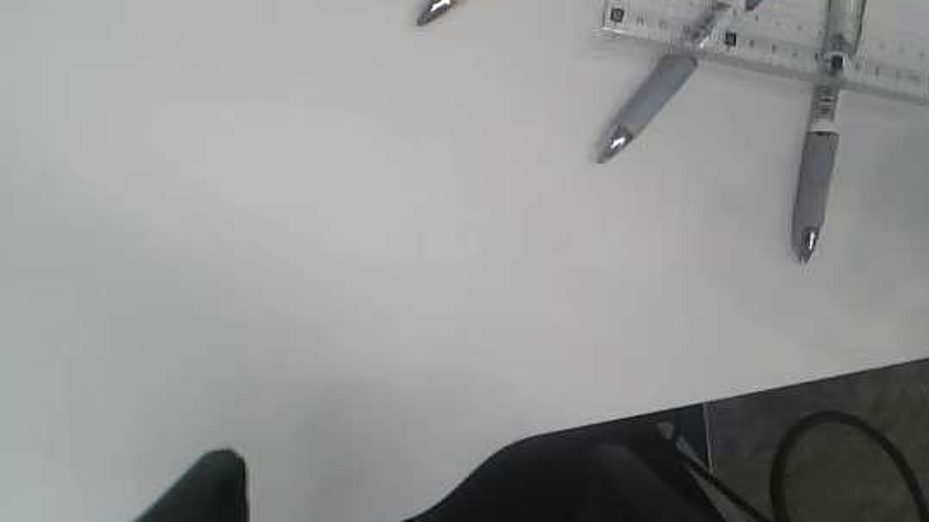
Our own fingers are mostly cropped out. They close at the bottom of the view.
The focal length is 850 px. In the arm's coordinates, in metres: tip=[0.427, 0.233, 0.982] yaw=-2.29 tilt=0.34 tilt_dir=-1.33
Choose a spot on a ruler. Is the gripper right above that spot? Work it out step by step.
Ruler: pixel (781, 37)
Spot straight below the gripper: (299, 318)
Gap right in the image ≈ 0.204 m
Gap up in the image ≈ 0.118 m
Image right, in the arm's axes = (cos(yaw), sin(yaw)) = (cos(-2.29), sin(-2.29)) = (-0.659, -0.752)
Image up, in the arm's axes = (-sin(yaw), cos(yaw)) = (0.752, -0.659)
Move = gap right × image right + gap up × image up = 0.204 × (-0.659, -0.752) + 0.118 × (0.752, -0.659) = (-0.046, -0.231) m
New position = tip + move = (0.427, 0.233) + (-0.046, -0.231) = (0.381, 0.002) m
Length of the move = √((-0.046)² + (-0.231)²) = 0.236 m
Lined up (within 0.02 m)? 0.236 ≥ 0.02, so no
